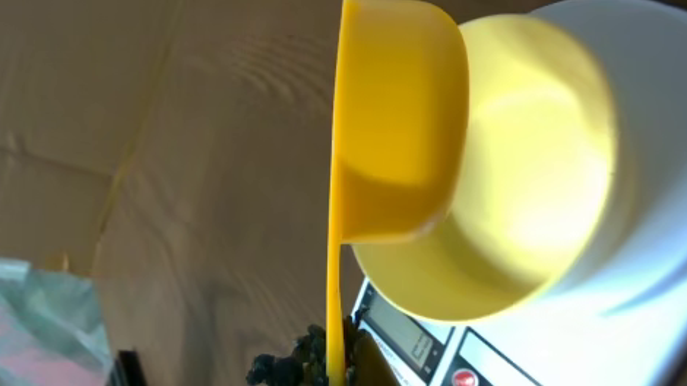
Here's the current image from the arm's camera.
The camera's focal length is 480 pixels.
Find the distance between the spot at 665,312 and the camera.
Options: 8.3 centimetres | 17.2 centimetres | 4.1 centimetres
17.2 centimetres
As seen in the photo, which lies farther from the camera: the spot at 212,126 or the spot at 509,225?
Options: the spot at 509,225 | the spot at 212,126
the spot at 212,126
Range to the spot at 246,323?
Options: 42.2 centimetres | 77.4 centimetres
42.2 centimetres
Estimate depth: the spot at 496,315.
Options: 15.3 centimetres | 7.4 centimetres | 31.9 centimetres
15.3 centimetres
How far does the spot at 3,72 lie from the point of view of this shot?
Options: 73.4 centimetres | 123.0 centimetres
73.4 centimetres
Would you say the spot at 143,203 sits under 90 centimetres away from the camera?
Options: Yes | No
Yes
